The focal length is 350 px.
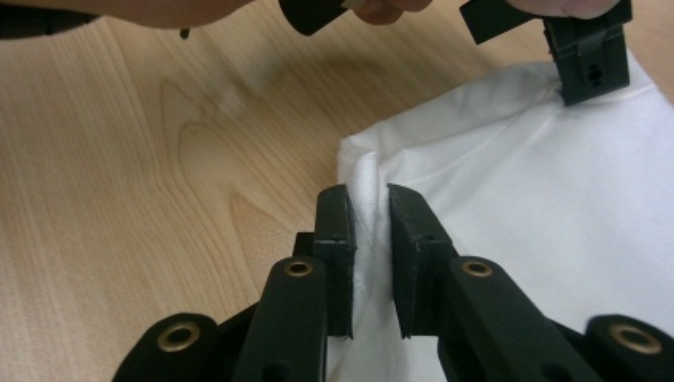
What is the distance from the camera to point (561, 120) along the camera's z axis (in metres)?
0.167

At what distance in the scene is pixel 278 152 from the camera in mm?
151

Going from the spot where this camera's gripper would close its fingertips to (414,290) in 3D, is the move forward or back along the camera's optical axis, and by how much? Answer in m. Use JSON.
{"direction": "back", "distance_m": 0.036}

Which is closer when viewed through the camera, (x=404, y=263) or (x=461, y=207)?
(x=404, y=263)

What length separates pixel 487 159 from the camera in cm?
15.2

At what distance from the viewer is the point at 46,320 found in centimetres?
11.4

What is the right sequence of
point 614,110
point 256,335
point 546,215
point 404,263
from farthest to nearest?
point 614,110 → point 546,215 → point 404,263 → point 256,335

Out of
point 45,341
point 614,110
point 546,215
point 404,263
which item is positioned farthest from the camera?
point 614,110

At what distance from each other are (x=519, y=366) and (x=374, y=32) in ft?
0.603

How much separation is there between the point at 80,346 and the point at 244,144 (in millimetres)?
92

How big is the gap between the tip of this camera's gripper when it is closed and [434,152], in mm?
56

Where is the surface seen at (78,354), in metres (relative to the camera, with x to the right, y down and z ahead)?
(-0.083, 0.053, 0.110)

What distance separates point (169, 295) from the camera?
0.121 metres

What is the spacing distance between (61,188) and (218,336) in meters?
0.121

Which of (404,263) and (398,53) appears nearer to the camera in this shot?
(404,263)

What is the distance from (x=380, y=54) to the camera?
18.4 cm

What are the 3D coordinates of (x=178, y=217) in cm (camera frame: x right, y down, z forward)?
(-6.1, 1.0, 13.4)

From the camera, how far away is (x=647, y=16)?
8.67 inches

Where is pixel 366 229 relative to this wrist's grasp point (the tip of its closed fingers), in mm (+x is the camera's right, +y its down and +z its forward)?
(-1, 4, -20)

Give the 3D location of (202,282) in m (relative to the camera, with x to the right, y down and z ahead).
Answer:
(-0.048, 0.033, 0.123)

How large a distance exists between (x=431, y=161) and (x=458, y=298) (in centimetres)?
9.3

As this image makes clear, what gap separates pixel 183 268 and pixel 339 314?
73 millimetres

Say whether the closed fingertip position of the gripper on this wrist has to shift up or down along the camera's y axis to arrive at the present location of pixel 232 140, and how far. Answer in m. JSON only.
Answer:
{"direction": "up", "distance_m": 0.028}

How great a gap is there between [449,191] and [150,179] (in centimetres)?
12.2

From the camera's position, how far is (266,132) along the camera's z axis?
155 mm

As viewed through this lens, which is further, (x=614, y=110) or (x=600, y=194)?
(x=614, y=110)

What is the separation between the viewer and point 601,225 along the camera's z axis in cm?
13.7
